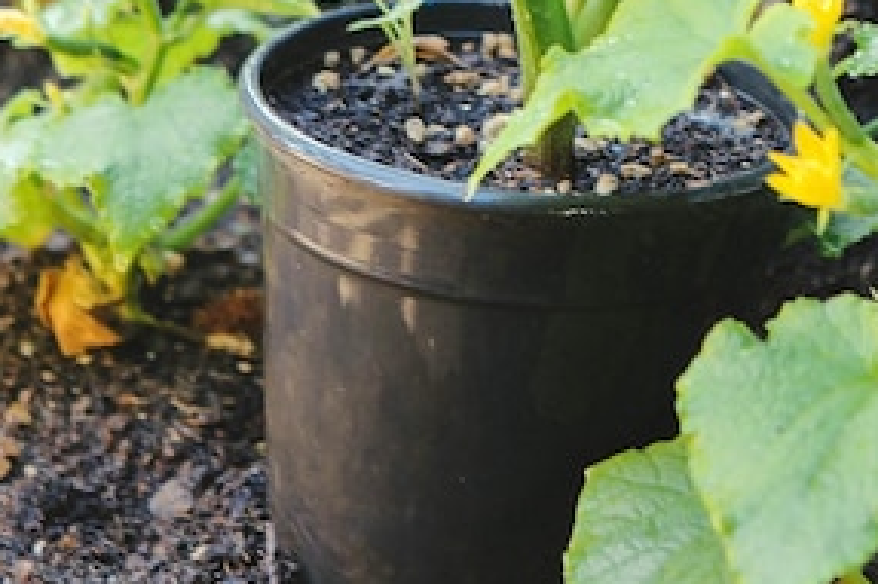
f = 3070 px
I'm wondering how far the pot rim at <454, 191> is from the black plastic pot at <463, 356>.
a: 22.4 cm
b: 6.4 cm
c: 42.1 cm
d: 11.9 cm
b: 6.4 cm
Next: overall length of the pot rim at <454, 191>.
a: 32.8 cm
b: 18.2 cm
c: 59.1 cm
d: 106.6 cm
b: 18.2 cm
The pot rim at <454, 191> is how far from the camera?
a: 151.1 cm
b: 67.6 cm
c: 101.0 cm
c: 101.0 cm
